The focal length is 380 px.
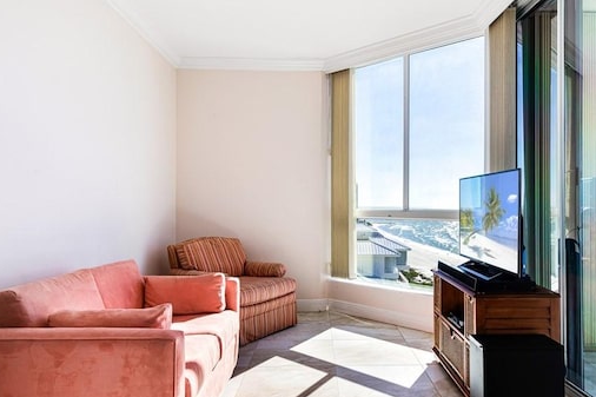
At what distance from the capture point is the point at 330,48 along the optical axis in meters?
4.03

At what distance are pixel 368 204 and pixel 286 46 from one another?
1.87 meters

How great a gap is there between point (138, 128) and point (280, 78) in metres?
1.70

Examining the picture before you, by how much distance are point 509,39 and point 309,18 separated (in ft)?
5.41

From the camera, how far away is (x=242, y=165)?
4456 mm

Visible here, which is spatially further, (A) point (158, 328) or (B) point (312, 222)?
(B) point (312, 222)

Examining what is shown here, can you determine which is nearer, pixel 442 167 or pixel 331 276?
pixel 442 167

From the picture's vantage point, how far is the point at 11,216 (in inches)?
82.2

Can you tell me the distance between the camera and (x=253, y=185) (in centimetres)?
445

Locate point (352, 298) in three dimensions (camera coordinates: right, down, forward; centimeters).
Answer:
(62, 111, 418)

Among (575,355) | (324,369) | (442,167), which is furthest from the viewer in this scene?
(442,167)

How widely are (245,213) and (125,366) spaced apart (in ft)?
9.68

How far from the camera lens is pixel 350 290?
13.8 feet

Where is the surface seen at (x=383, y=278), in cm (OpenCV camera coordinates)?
(94, 88, 412)

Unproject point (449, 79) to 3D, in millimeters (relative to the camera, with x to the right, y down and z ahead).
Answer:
(1467, -1148, 3599)

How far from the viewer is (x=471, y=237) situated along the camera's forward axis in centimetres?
263

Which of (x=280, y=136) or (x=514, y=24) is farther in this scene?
(x=280, y=136)

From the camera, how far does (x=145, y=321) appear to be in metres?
1.67

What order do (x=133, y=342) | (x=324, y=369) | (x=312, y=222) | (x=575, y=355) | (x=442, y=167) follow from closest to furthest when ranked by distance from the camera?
(x=133, y=342) → (x=575, y=355) → (x=324, y=369) → (x=442, y=167) → (x=312, y=222)

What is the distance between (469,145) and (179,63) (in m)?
3.23

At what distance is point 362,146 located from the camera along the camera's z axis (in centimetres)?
428

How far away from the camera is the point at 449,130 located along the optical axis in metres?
3.59

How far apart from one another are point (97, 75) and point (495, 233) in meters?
2.91
